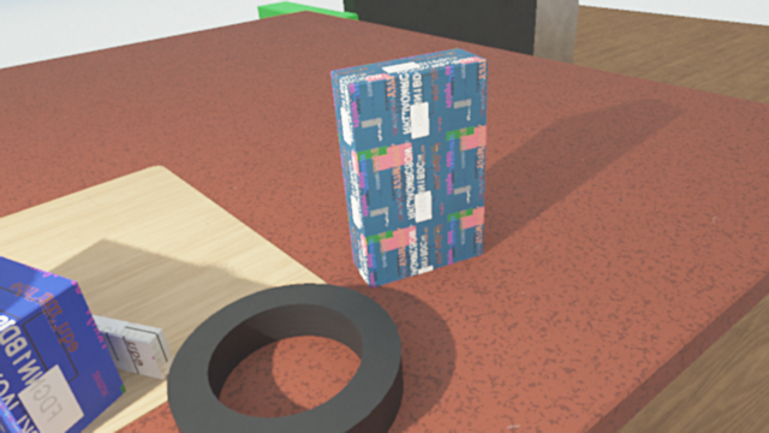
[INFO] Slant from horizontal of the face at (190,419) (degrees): 0
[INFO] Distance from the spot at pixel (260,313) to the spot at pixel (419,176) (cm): 12.0
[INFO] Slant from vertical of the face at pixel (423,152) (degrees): 0
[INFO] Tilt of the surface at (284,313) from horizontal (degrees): 90
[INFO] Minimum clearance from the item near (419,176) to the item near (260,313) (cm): 3.1
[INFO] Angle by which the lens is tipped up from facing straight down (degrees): 60
